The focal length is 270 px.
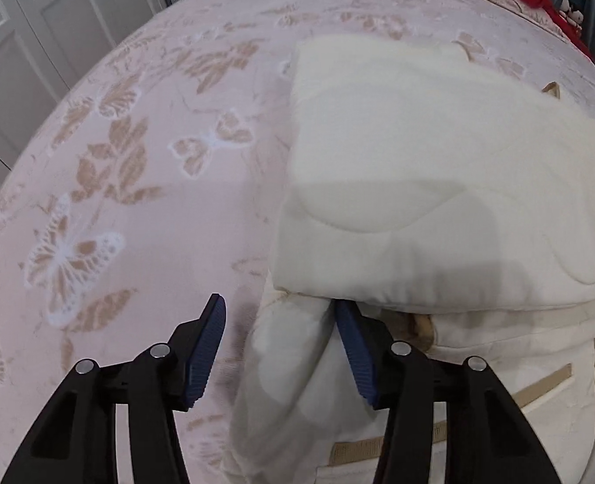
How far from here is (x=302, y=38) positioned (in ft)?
0.858

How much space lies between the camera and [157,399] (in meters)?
0.049

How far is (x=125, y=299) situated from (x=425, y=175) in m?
0.176

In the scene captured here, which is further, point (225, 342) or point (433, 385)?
point (225, 342)

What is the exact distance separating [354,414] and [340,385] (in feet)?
0.059

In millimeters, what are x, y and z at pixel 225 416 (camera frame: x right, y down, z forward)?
(-34, 89, 113)

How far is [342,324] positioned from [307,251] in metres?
0.034

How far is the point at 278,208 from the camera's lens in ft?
0.530

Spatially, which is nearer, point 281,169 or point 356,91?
point 356,91

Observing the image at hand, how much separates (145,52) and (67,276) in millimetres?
347

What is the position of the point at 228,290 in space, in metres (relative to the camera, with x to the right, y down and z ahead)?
(-0.037, 0.026, 0.141)

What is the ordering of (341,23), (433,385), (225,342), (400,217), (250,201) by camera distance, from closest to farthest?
(433,385), (400,217), (225,342), (250,201), (341,23)

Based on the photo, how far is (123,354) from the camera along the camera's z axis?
12.4 centimetres

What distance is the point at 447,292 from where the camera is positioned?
93 mm

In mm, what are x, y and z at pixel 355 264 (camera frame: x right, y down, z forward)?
(22, 9, 102)

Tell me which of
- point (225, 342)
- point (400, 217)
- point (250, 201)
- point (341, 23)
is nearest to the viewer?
point (400, 217)

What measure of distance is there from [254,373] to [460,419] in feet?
0.289

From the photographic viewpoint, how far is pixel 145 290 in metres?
0.141

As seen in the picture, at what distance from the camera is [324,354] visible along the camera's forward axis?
121 millimetres

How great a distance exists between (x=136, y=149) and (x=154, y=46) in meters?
0.256

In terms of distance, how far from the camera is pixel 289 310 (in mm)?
122

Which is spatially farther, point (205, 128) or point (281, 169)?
point (205, 128)

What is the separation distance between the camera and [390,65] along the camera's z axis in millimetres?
148
